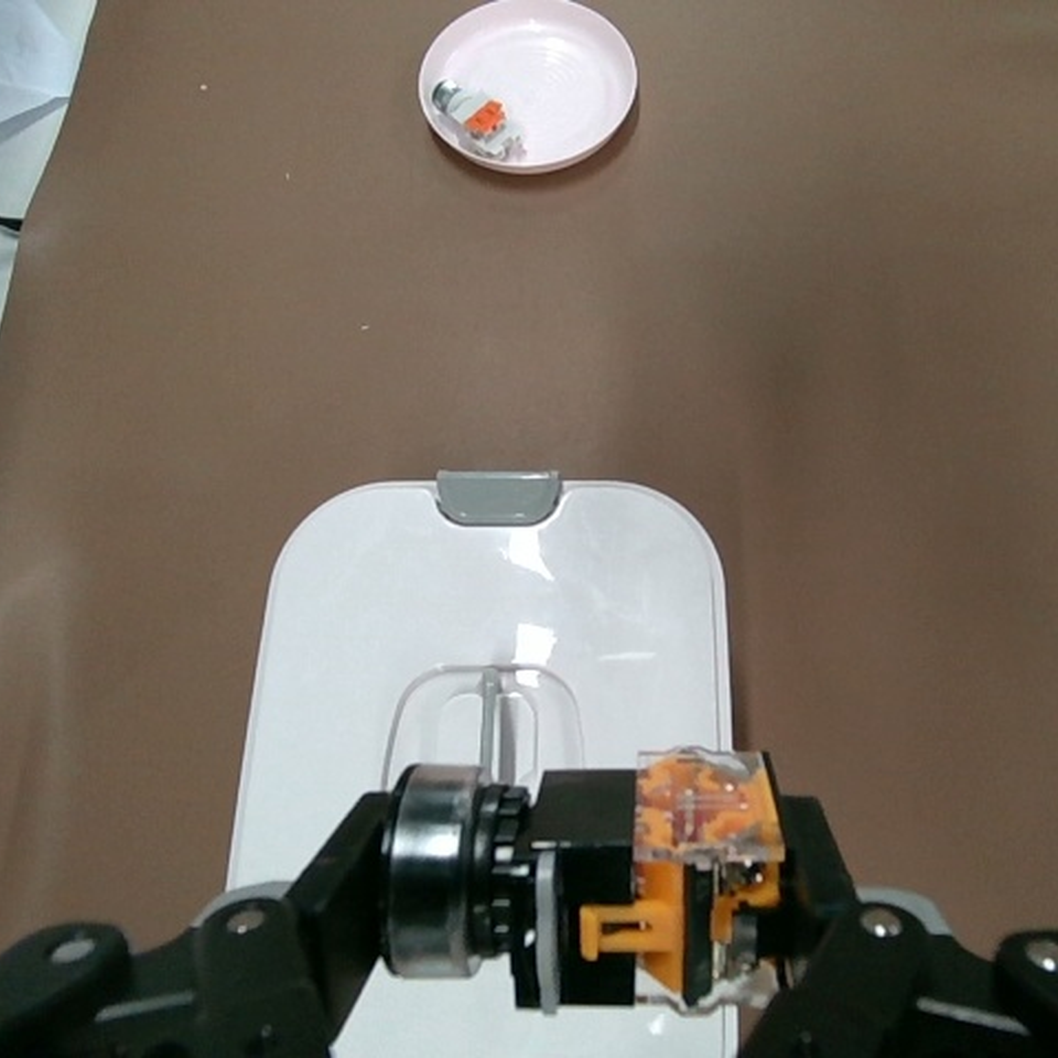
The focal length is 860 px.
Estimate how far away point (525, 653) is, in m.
0.43
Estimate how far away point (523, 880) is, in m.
0.13
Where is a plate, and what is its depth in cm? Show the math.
Position in the image: (558, 67)
Opposite edges: (419, 87), (635, 87)
Apparent size = 635 − 419 = 216 px
Real size ≈ 18.3 cm
Depth = focal length × real size / apparent size = 860 × 18.3 / 216 = 72.9 cm
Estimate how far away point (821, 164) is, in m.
0.71
